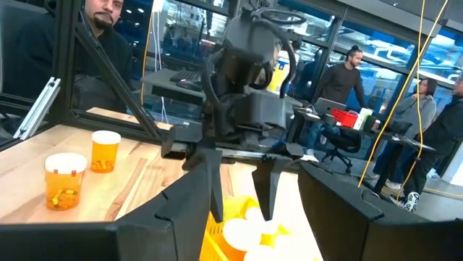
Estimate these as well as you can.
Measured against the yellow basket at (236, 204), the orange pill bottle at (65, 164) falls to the left in the image.
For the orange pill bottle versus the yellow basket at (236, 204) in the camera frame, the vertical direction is up.
